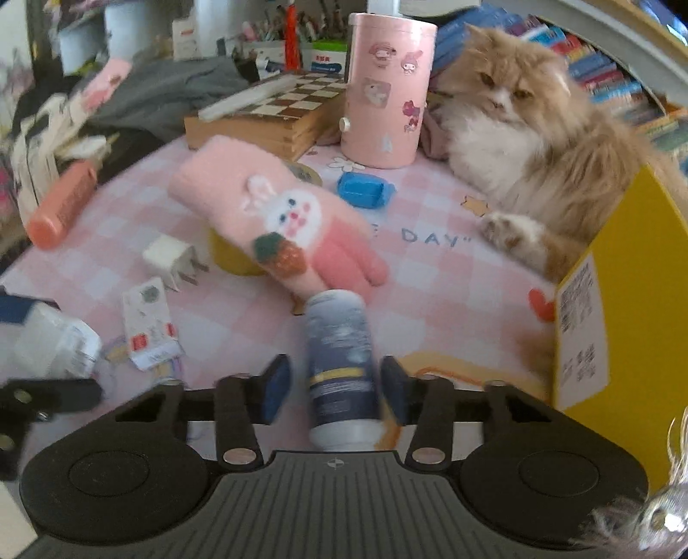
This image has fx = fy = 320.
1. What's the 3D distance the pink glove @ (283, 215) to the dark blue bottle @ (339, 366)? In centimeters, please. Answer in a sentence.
The pink glove @ (283, 215) and the dark blue bottle @ (339, 366) sit about 9.2 cm from each other.
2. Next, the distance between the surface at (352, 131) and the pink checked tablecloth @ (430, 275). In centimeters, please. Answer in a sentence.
In the real scene, the surface at (352, 131) and the pink checked tablecloth @ (430, 275) are separated by 18.0 cm, point to point.
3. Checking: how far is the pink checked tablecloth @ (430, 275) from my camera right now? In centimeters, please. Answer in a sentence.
Measured from the camera, the pink checked tablecloth @ (430, 275) is 22.0 cm away.
